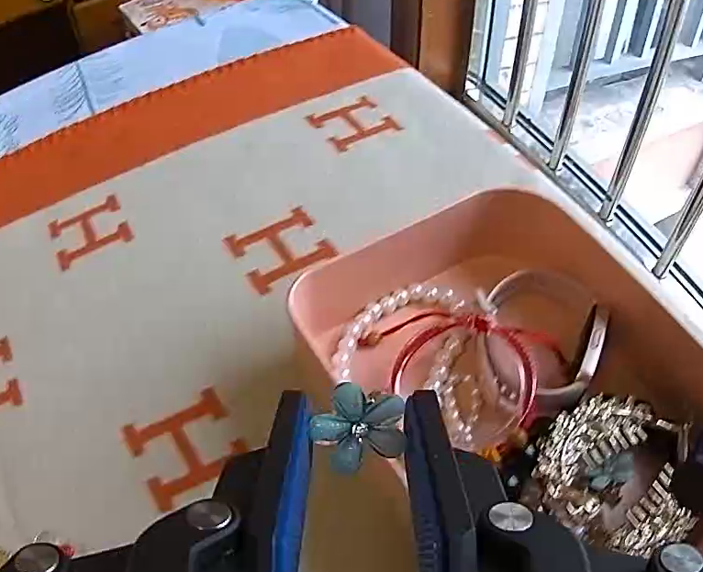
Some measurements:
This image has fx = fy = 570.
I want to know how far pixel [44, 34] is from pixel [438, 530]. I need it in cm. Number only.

102.6

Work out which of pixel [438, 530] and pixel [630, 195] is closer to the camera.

pixel [438, 530]

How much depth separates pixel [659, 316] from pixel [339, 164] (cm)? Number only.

11.9

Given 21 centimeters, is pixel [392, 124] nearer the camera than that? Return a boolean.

false

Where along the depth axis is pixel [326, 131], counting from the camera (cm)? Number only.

34.4

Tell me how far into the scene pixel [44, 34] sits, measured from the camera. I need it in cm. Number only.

80.8

